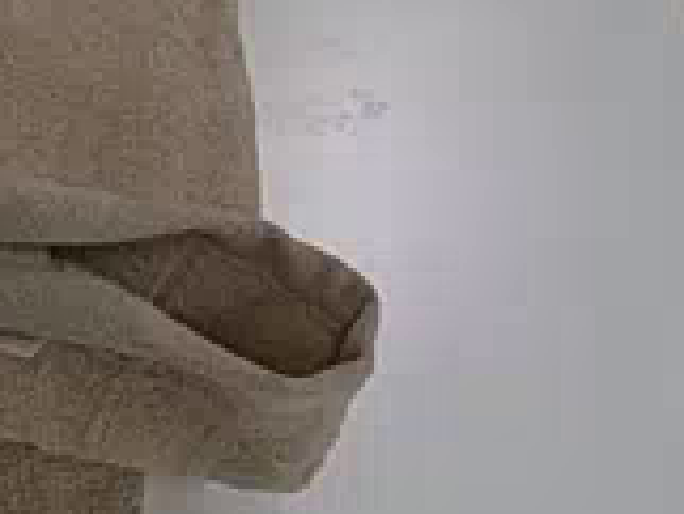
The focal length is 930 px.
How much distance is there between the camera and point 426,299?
0.352 m

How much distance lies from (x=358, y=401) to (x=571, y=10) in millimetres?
300

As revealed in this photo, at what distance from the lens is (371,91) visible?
1.284 feet

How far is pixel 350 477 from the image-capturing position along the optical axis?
297 millimetres

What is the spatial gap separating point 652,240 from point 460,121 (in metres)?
0.111

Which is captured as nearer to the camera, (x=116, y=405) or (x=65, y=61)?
(x=116, y=405)

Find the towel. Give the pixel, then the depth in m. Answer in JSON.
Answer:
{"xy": [155, 333], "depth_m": 0.226}

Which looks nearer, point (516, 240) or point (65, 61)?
point (65, 61)

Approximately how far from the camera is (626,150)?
481mm

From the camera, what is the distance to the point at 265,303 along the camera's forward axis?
9.65 inches

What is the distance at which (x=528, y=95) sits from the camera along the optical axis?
0.454 metres

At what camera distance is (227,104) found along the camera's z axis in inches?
12.32

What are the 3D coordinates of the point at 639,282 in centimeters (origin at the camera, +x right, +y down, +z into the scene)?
(13.0, 1.1, 43.1)

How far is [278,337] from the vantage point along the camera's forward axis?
0.801 ft

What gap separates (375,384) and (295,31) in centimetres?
15.3

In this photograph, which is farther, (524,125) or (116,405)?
(524,125)

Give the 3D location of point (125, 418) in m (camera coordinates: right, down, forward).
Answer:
(-0.057, 0.042, 0.241)

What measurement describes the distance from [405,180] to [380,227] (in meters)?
0.030
